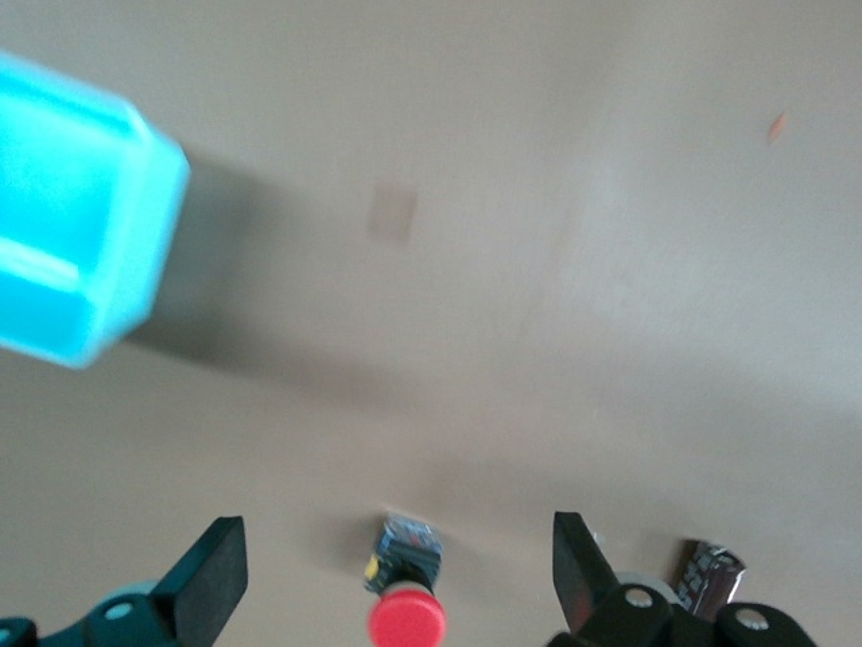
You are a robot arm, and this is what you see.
- wrist camera: gripper needs up or down to point at the red cap?
= down
- How far ahead, along the approach direction, is the red cap from the gripper fingers in cm? Digits only.
= 8.3
